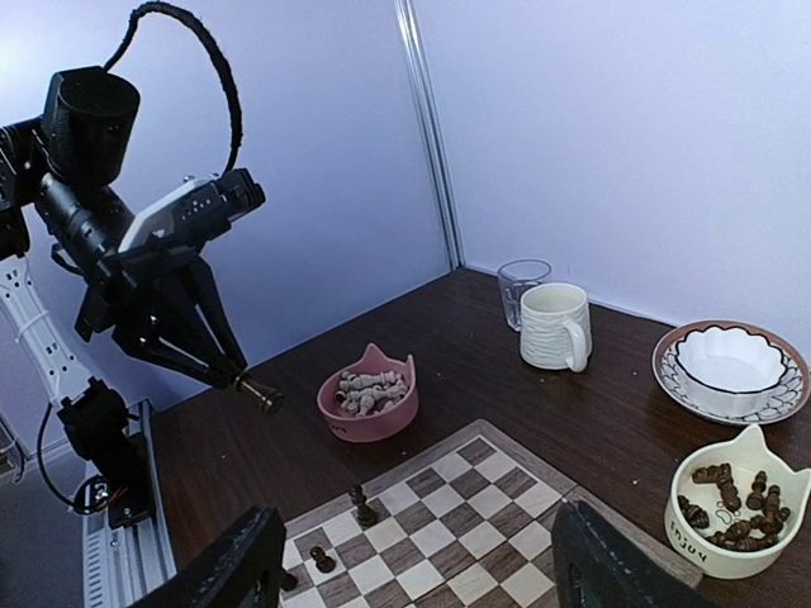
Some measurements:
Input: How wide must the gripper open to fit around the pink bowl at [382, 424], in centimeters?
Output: 13.4 centimeters
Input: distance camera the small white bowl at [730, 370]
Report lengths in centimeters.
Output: 41.7 centimeters
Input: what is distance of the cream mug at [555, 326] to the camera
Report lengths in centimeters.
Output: 51.5 centimeters
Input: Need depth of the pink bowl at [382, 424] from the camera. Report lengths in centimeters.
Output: 48.4 centimeters
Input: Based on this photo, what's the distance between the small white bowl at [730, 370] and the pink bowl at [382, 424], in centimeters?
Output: 43.0 centimeters
